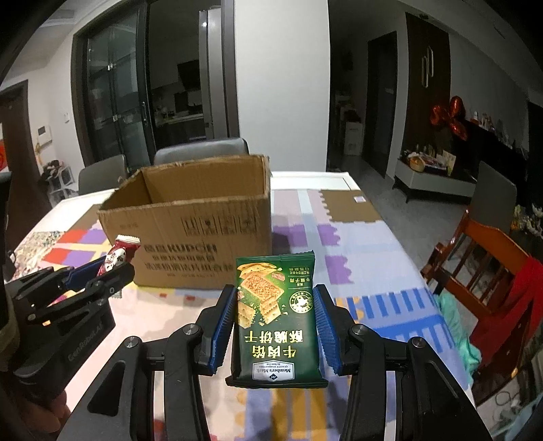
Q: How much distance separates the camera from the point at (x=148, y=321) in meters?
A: I'd estimate 0.25 m.
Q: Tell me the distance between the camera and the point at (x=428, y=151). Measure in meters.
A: Roughly 1.86 m from the viewpoint.
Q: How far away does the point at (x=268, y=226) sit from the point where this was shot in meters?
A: 0.23 m from the camera.
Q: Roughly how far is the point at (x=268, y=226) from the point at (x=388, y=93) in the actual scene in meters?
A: Estimated: 3.00 m.
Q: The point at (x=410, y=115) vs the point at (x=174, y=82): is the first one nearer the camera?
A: yes
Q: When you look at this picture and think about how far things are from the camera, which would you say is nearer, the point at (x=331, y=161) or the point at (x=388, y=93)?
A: The point at (x=388, y=93) is closest.
